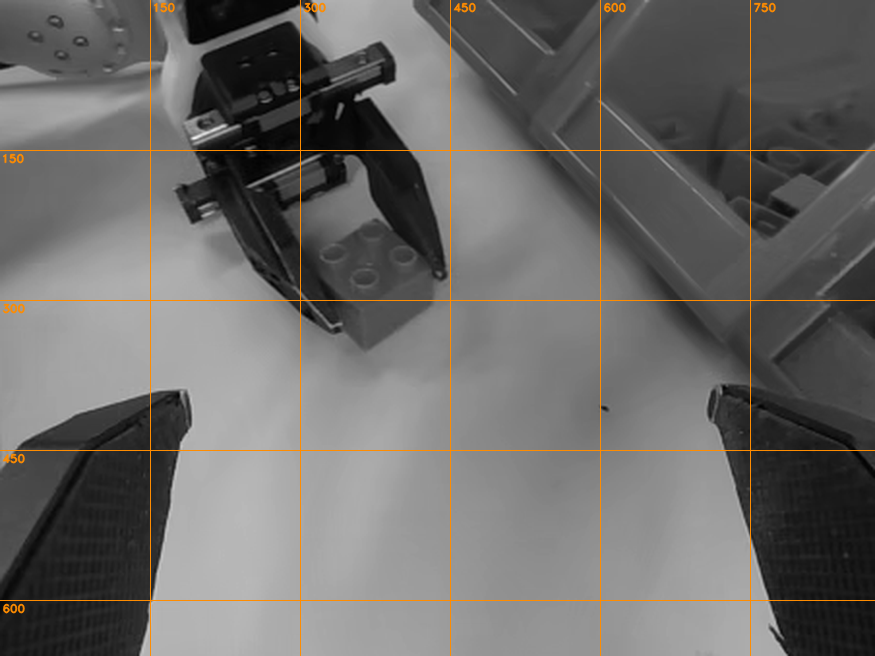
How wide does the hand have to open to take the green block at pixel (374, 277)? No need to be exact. approximately 0.03 m
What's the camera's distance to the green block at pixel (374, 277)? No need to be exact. approximately 0.25 m
